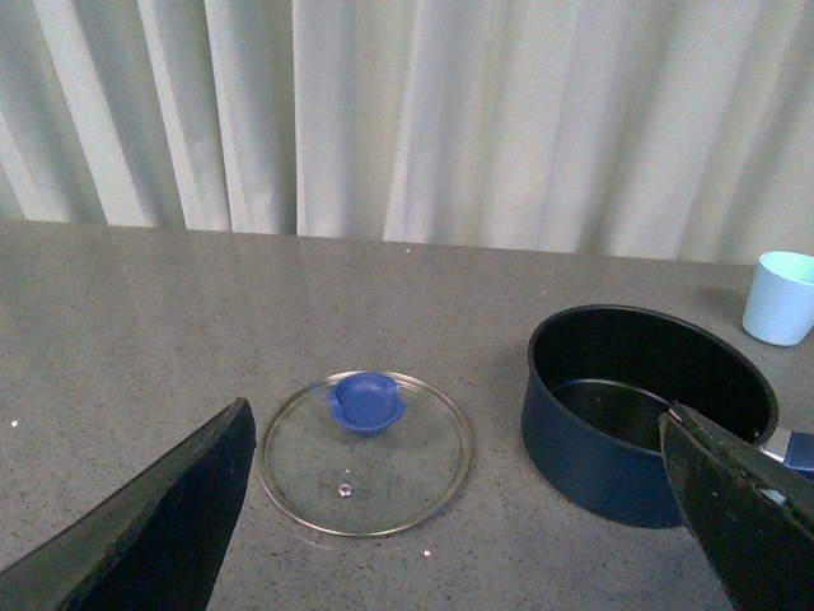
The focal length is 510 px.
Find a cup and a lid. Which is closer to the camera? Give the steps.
Cup: at (779, 317), depth ≈ 52.5 cm
Lid: at (340, 480), depth ≈ 37.8 cm
Compare the depths: 37.8 < 52.5
Closer to the camera: lid
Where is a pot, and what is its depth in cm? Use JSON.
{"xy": [608, 365], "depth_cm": 46.4}
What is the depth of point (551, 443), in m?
0.359
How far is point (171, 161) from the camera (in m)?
0.714
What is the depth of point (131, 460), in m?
0.393
